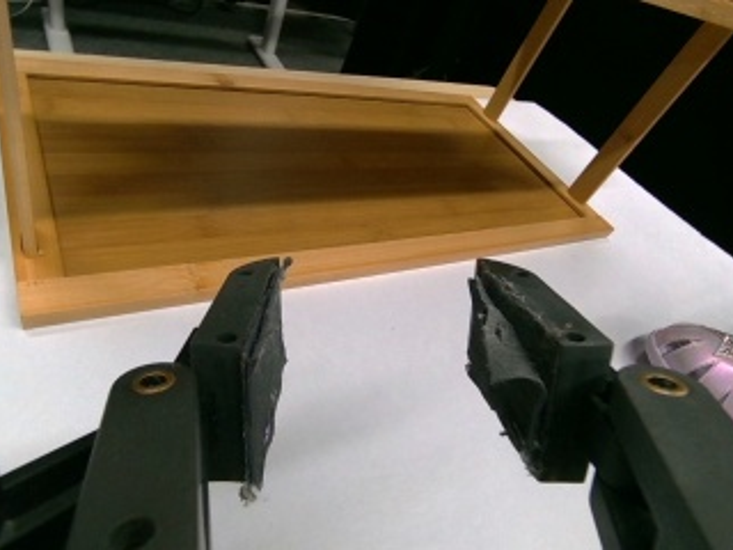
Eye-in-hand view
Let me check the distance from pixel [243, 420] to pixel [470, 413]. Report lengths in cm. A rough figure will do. They're about 21 centimeters apart.
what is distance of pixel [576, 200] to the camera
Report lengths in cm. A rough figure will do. Maybe 48 centimeters.
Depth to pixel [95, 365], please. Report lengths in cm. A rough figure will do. Estimated at 21 centimeters.
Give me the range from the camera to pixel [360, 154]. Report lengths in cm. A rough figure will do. Maybe 41 centimeters.
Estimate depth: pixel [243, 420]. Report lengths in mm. Estimated at 76 millimeters.
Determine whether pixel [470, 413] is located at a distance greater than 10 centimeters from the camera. Yes.
